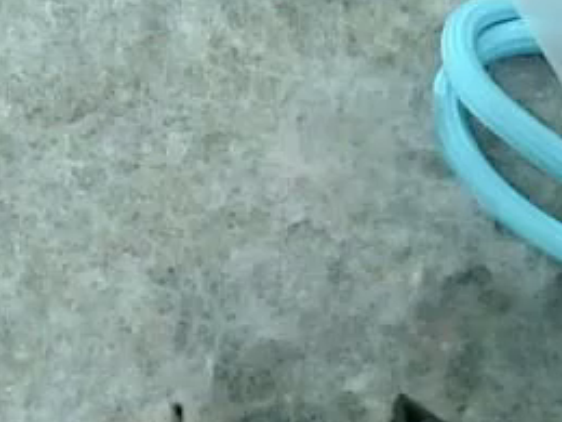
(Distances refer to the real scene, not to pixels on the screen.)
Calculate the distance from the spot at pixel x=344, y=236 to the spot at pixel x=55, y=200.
~0.049 m
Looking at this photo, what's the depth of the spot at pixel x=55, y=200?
~0.165 m
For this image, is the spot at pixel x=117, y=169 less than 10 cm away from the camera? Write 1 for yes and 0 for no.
0
